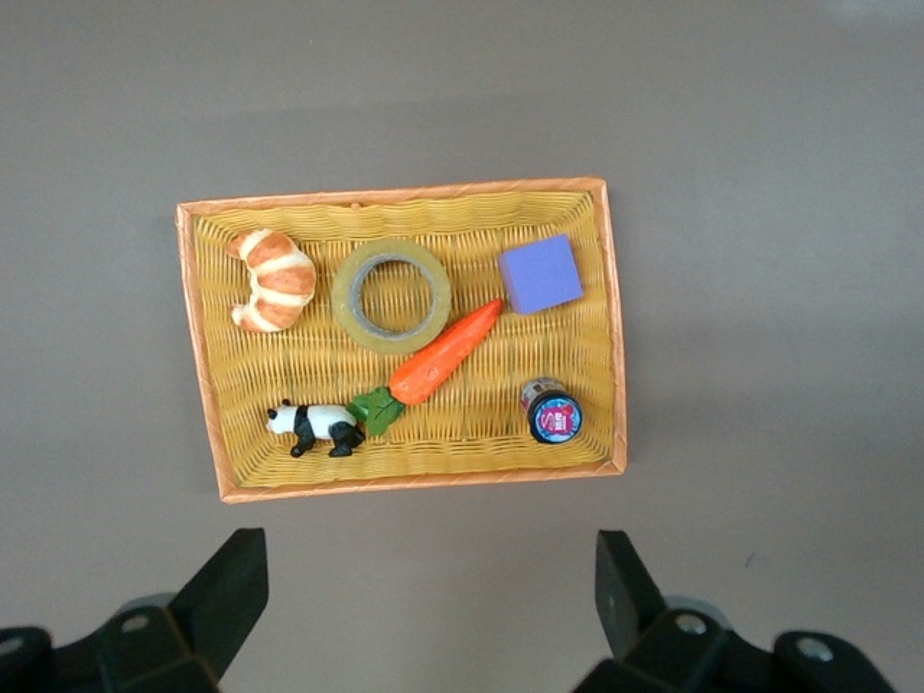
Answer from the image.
[request] I'm wondering whether the purple block is less wide than 130 millimetres. (yes/no)
[reply] yes
[request] What's the tape's width? Roughly is fine. Say it as you would aloud.
[reply] one hundred ten millimetres
[request] Judging by the image, how wide do you think the tray is? Roughly is fine. Say it as you would aloud.
[reply] two hundred seventy-nine millimetres
[request] What distance separates the tape from the camera? Roughly is fine. Say it as you would aloud.
[reply] five hundred twenty-five millimetres
